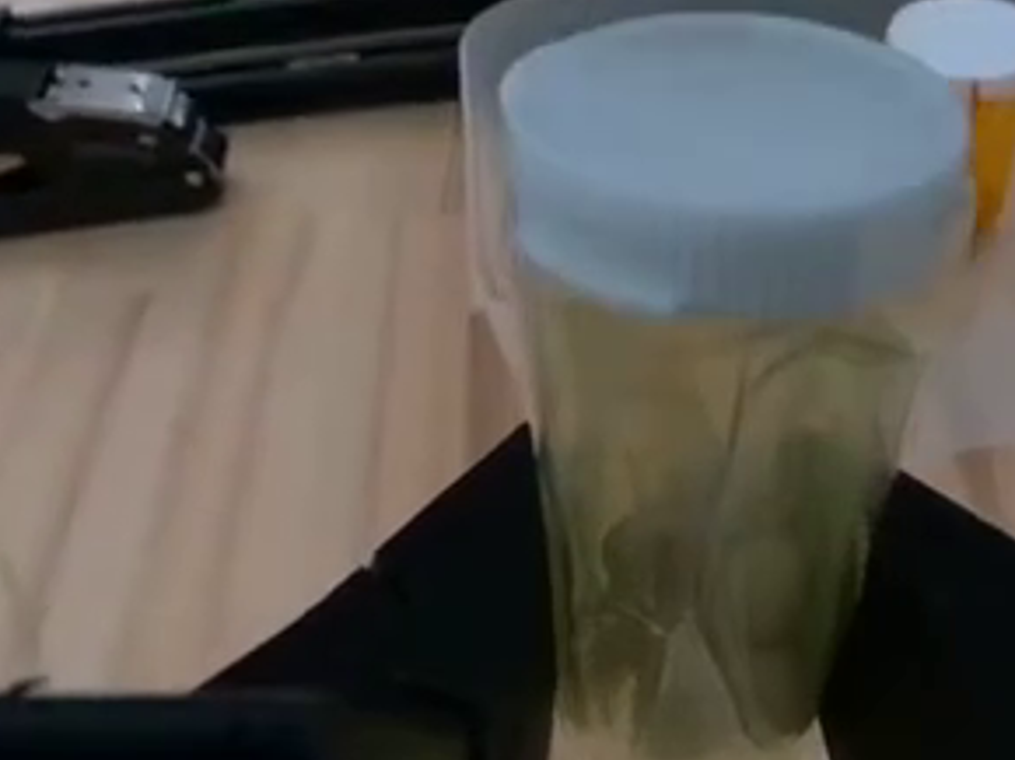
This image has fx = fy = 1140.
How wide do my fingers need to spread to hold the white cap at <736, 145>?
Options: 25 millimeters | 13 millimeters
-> 25 millimeters
